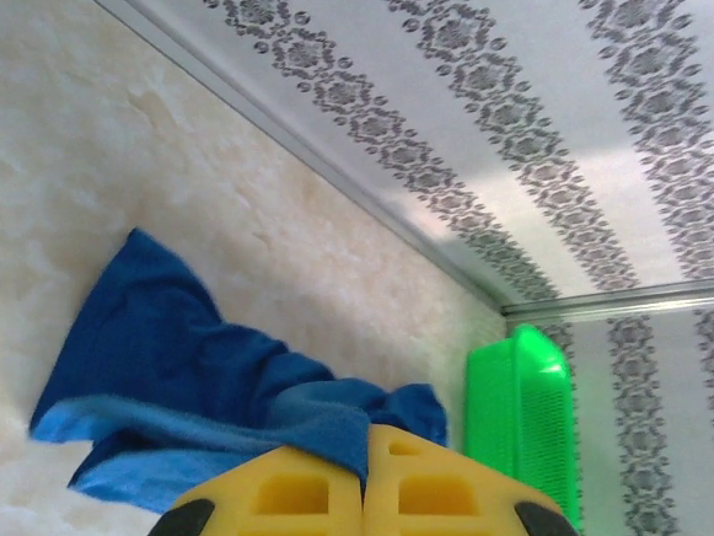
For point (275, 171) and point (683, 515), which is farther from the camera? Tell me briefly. Point (683, 515).
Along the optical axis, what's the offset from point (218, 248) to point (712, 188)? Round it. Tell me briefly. by 14 cm
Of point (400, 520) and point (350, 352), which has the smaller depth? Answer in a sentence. Point (400, 520) is closer.
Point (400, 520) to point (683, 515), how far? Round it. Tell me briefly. Straight line: 87 cm.
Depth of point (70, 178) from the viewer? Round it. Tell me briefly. About 35 cm.
